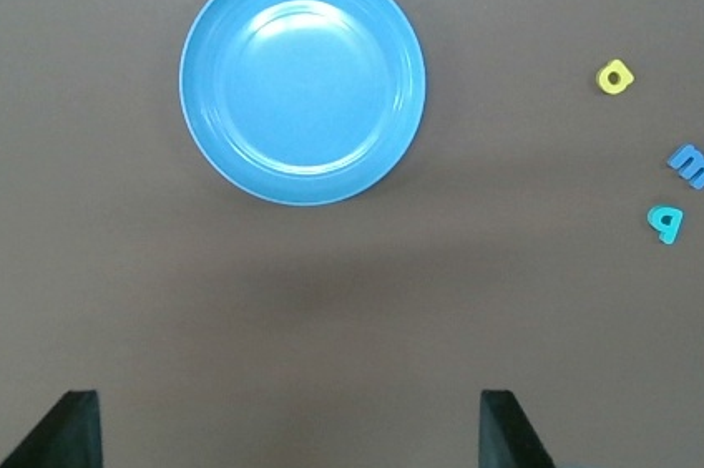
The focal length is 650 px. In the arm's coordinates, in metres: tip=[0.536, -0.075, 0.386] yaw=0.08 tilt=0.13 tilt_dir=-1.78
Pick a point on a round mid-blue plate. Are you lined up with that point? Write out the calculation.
Round mid-blue plate: at (303, 75)
Going straight down, the gripper lands at: (337, 138)
Error right in the picture: about -0.028 m
Error up in the picture: about 0.052 m
Picture right, in the arm's axes = (cos(yaw), sin(yaw)) = (cos(0.08), sin(0.08)) = (0.997, 0.080)
Picture up, in the arm's axes = (-sin(yaw), cos(yaw)) = (-0.080, 0.997)
Move = error right * picture right + error up * picture up = -0.028 * (0.997, 0.080) + 0.052 * (-0.080, 0.997) = (-0.032, 0.050) m
New position = tip + move = (0.536, -0.075) + (-0.032, 0.050) = (0.504, -0.025) m
Distance to move = sqrt((-0.032)^2 + 0.050^2) = 0.059 m
Lined up (within 0.02 m)? 0.059 >= 0.02, so no
